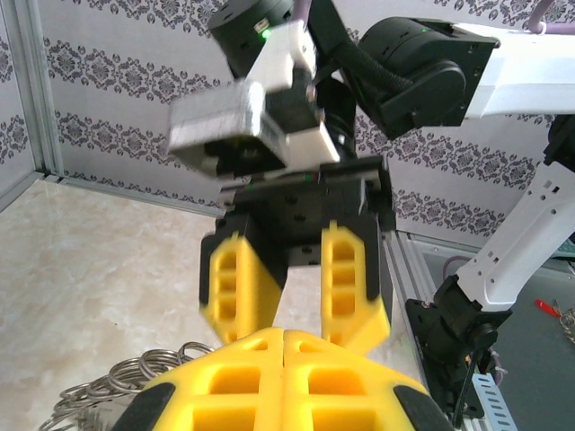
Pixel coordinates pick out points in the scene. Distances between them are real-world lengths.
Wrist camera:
Input: The point at (37, 142) is how far from the point at (56, 18)?
Output: ~0.239 metres.
Input: Compute the norm of the vector from the point at (475, 412) to the point at (278, 129).
Output: ~0.540 metres.
Input: what is distance of the point at (281, 273) to the camera
Output: ~0.218 metres.
Input: How far from the camera would you say the point at (278, 129) is?
Output: ~0.142 metres.
Input: what is distance of the point at (489, 208) to the camera
Output: ~0.774 metres.
Input: Report the depth value at the point at (37, 142).
Output: ~0.695 metres.
Input: does the point at (56, 18) sit closer to the lens than the point at (475, 412) does
Output: No.
Input: Distance of the point at (91, 303) from the lens?
Output: ~0.492 metres.
